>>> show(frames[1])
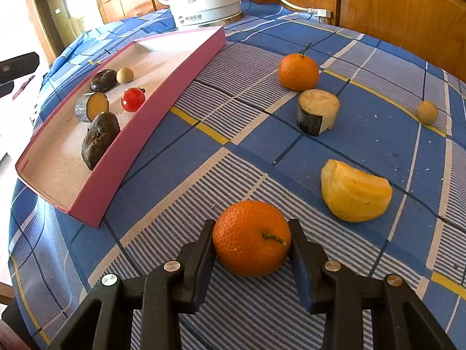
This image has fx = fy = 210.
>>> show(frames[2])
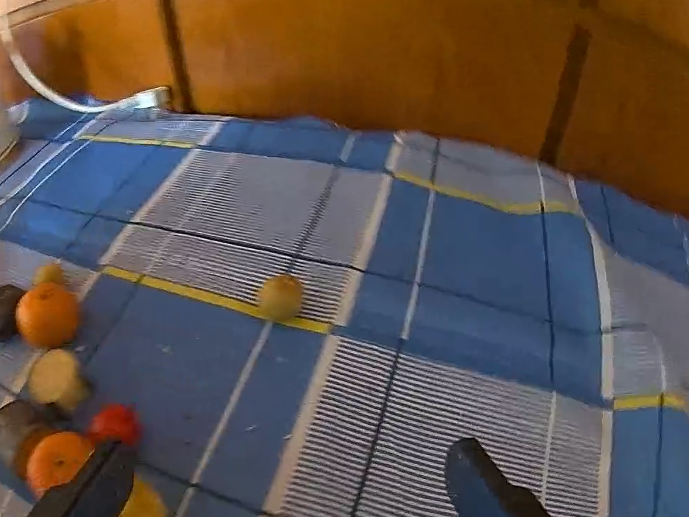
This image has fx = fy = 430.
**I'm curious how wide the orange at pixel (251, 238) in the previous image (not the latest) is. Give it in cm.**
3.7 centimeters

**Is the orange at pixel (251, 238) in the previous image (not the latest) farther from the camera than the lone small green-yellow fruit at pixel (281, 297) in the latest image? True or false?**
False

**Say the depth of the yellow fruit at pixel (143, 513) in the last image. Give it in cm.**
17.0 centimeters

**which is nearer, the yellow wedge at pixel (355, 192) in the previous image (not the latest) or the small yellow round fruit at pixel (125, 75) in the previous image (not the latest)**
The yellow wedge

